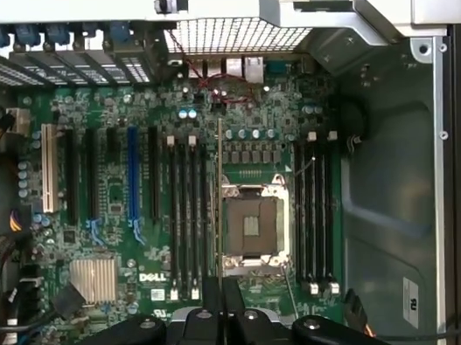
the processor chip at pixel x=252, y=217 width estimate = 0.050 meters
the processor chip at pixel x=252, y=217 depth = 0.348 meters
